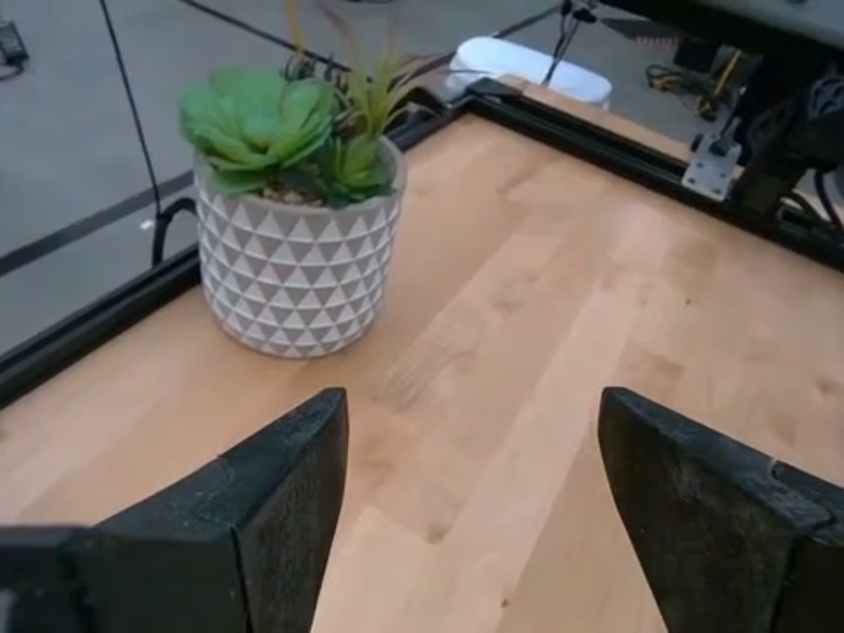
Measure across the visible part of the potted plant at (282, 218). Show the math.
Physical size ≈ 19.3 cm
Edge pixels: (265, 352), (304, 56)
Size in the image = √((304 - 265)² + (352 - 56)²) = 299 px
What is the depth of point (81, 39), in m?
2.63
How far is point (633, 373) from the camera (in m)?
0.45
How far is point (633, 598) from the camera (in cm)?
31.7
